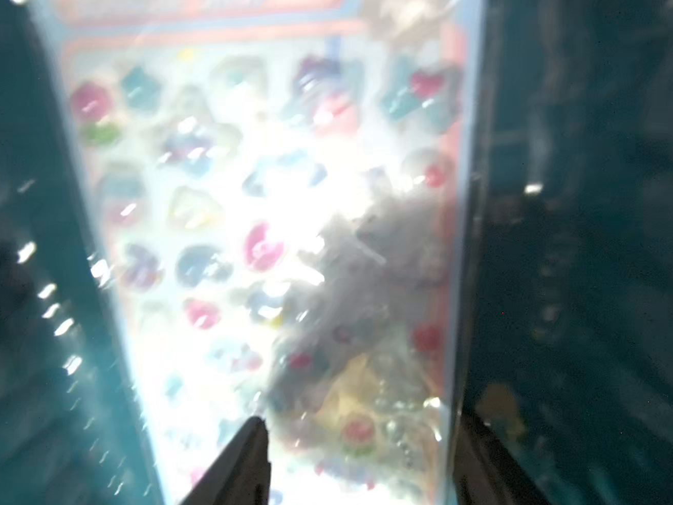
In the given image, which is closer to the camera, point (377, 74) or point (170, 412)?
point (377, 74)

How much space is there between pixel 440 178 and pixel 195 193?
60 mm

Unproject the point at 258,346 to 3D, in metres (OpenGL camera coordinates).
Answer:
(-0.022, -0.025, -0.101)

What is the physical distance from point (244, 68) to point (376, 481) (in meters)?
0.109

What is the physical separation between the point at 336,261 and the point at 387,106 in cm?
3.6

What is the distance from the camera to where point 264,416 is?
4.19 inches

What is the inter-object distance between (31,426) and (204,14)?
0.111 metres

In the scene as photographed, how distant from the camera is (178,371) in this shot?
11.0 centimetres

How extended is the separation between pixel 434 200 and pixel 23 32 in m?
0.102

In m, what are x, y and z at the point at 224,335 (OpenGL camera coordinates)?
(-0.031, -0.022, -0.102)

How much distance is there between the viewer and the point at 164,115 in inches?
3.29

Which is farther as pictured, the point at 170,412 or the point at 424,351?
the point at 170,412

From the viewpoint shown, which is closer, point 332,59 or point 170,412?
point 332,59

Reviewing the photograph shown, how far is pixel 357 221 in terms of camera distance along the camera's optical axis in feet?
0.272

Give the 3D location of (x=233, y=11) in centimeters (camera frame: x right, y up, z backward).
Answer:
(-2.1, 4.7, -7.2)

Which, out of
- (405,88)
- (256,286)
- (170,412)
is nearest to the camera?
(405,88)

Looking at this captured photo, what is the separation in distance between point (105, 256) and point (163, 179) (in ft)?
0.102

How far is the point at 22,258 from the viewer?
3.86 inches

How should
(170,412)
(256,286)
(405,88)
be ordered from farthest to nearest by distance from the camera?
(170,412)
(256,286)
(405,88)

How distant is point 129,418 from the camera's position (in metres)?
0.120

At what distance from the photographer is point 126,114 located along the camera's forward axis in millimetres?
86

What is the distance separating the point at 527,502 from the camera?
6.2 centimetres

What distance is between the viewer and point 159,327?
107mm
